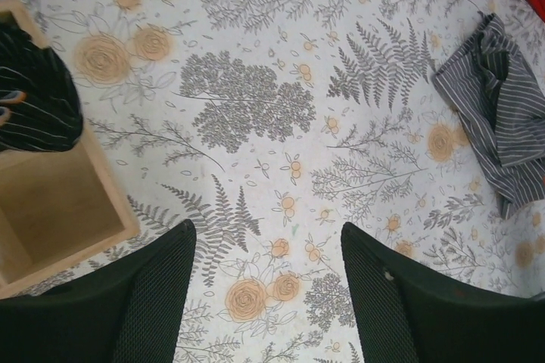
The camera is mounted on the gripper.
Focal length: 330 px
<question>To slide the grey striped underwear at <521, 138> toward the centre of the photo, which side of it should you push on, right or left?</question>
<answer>right</answer>
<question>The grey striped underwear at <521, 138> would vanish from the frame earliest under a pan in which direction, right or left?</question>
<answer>left</answer>
